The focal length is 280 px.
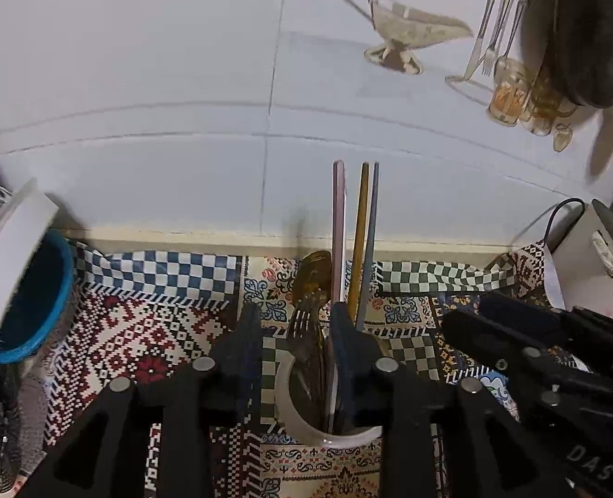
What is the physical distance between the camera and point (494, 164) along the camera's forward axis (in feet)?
0.917

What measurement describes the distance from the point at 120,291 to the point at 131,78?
9.54 inches

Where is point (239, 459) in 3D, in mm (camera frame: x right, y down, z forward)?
(-59, 194, 201)

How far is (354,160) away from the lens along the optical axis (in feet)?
0.881

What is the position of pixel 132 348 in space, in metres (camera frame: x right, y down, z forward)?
(-0.186, 0.109, 0.249)

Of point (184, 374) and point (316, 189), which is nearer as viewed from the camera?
point (184, 374)

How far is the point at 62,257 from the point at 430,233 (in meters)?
0.471

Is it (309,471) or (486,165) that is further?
(486,165)

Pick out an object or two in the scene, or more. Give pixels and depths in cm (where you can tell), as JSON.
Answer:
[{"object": "dark pan", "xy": [591, 35]}, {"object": "white cup", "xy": [329, 439], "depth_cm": 15.5}, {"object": "gold handle", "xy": [362, 229], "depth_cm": 18.3}, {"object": "blue mug", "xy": [35, 298]}, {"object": "fork", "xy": [303, 311]}, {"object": "gold spoon", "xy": [315, 268], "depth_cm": 18.1}]

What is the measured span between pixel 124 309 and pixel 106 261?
62 mm

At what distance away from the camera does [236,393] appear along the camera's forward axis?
0.075m

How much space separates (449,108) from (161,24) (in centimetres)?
26.8

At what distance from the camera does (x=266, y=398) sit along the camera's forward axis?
0.246 metres

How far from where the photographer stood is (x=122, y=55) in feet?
0.513

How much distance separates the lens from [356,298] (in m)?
0.195

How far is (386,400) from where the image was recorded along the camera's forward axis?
0.071 meters

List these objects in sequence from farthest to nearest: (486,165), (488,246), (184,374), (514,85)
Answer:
1. (488,246)
2. (486,165)
3. (514,85)
4. (184,374)

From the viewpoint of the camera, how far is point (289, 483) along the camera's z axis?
0.192m
